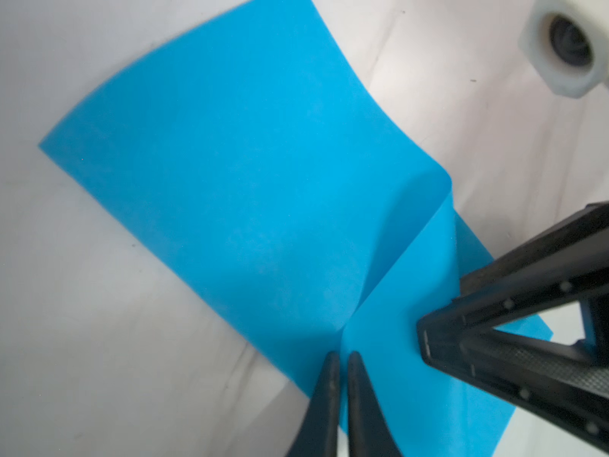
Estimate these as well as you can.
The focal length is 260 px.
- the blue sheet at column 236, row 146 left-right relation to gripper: left
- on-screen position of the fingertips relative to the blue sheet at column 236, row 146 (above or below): below
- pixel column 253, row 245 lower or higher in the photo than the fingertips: higher
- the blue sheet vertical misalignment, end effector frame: 7 centimetres up
